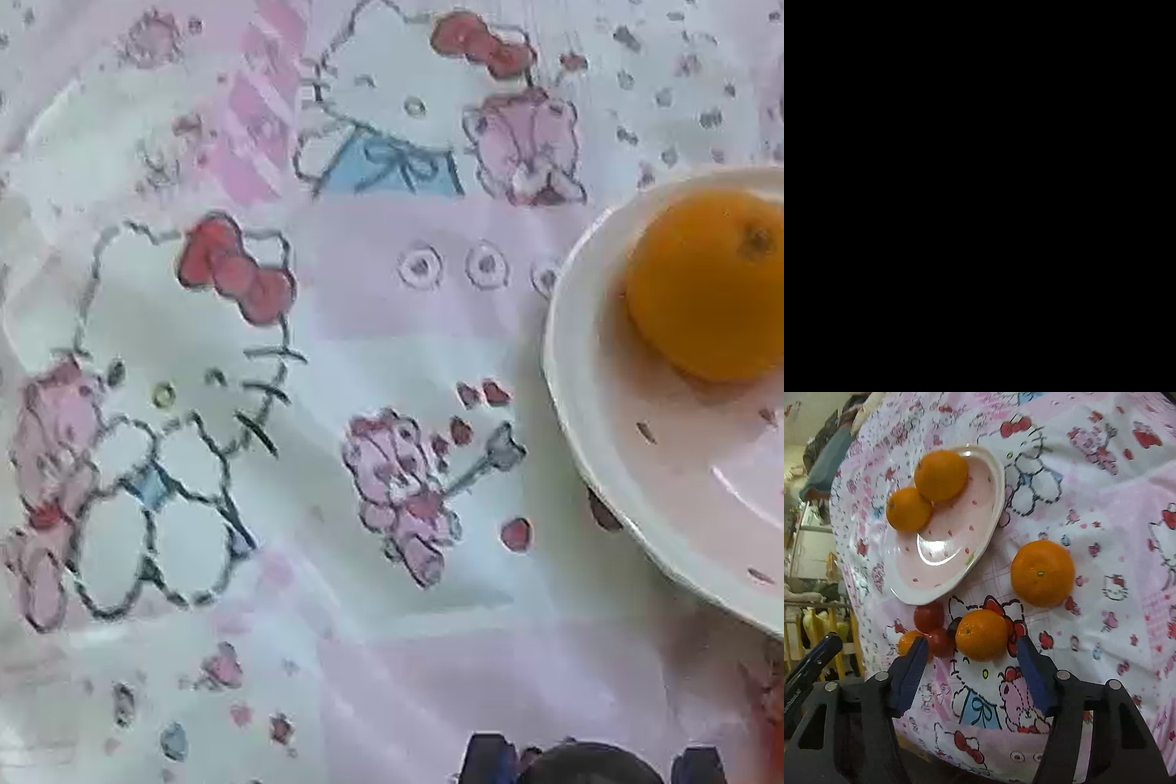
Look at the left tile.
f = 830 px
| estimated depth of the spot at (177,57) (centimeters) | 32.9 |
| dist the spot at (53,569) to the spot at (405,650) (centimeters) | 10.4 |
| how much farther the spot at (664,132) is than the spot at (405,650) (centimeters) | 10.4 |
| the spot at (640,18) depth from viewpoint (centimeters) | 35.1 |
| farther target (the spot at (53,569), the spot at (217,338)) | spot at (217,338) |
